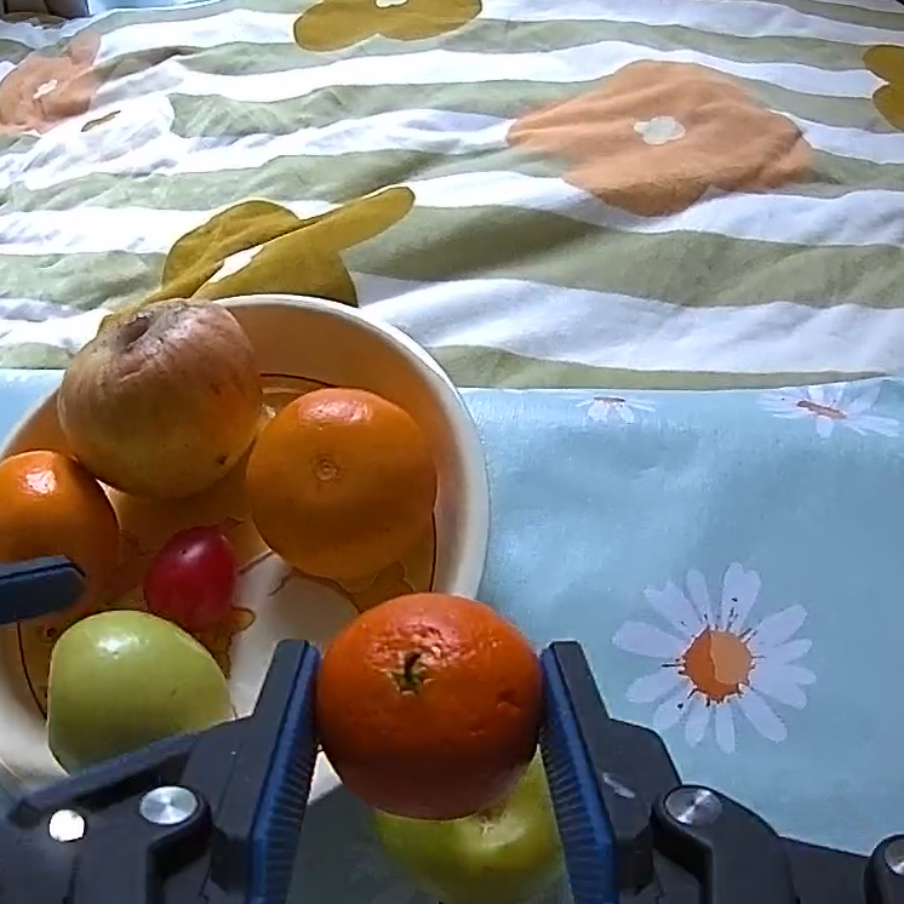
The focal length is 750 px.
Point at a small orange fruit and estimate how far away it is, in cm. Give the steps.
Position in the image: (343, 485)
Edge pixels: (247, 464), (434, 502)
Apparent size = √((434 − 247)² + (502 − 464)²) = 191 px
Real size ≈ 5.6 cm
Distance = focal length × real size ÷ apparent size = 750 × 5.6 ÷ 191 = 22.0 cm
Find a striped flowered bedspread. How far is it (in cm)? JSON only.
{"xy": [572, 167], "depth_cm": 60.3}
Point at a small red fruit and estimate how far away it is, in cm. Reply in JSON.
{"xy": [188, 583], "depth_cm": 22.3}
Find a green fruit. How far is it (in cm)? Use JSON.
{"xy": [133, 681], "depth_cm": 18.2}
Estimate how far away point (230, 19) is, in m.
0.90
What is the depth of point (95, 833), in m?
0.07
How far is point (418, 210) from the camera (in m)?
0.58
